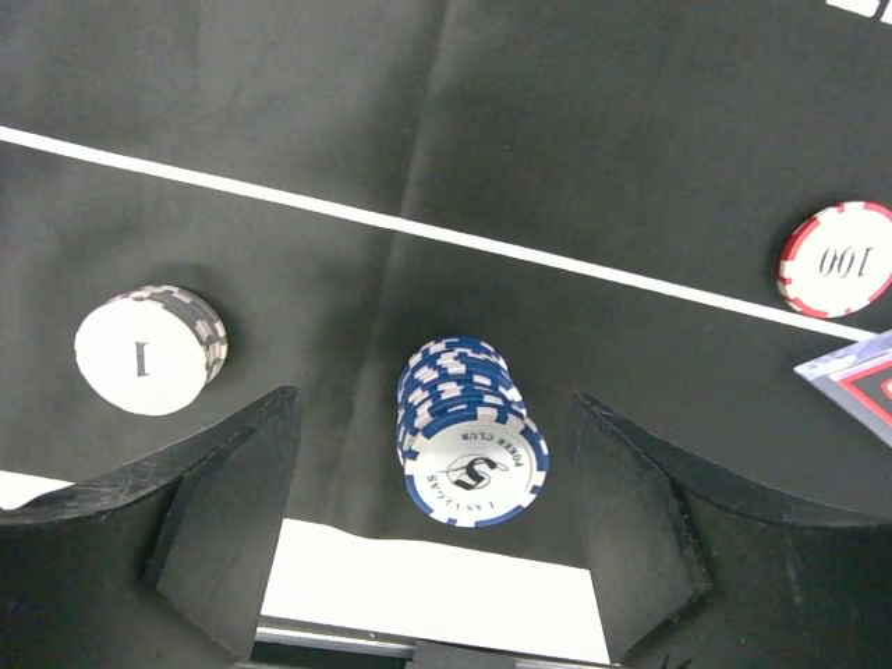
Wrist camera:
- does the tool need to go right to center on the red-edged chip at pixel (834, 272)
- Yes
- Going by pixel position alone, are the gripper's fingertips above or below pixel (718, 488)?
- Above
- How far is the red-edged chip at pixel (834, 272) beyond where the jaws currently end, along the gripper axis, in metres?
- ~0.052m
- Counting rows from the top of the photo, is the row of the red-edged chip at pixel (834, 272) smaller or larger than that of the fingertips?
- Smaller
